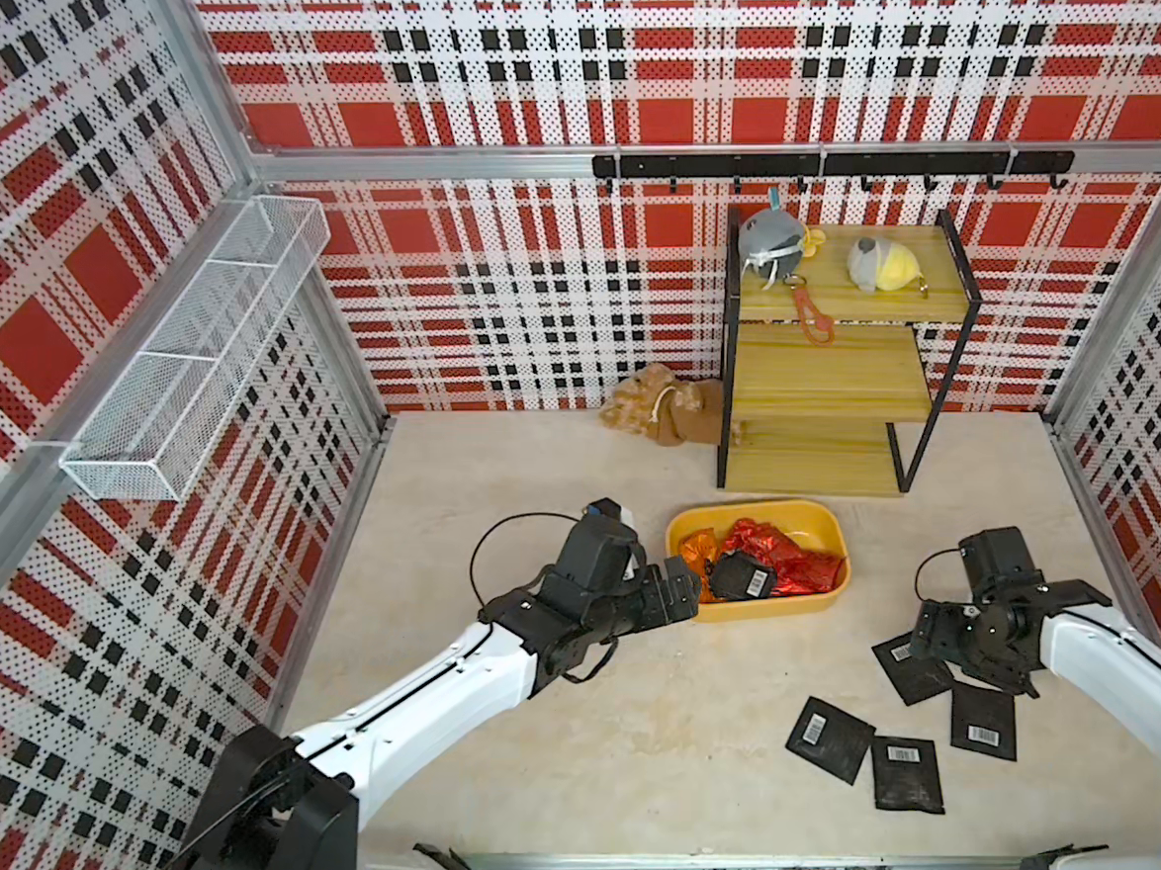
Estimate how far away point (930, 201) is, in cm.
99.3
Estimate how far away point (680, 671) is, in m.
0.95
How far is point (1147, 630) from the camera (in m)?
1.04
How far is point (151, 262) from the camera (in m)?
0.77
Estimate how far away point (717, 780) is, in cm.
86.2
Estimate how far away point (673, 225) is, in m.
1.02
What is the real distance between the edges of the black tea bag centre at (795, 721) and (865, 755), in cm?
9.2
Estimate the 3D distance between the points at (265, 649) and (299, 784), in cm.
61.2
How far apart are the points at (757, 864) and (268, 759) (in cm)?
57.4
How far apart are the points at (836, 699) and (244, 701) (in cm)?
75.6
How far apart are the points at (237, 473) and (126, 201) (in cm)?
32.7
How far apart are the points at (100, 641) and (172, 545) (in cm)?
13.0
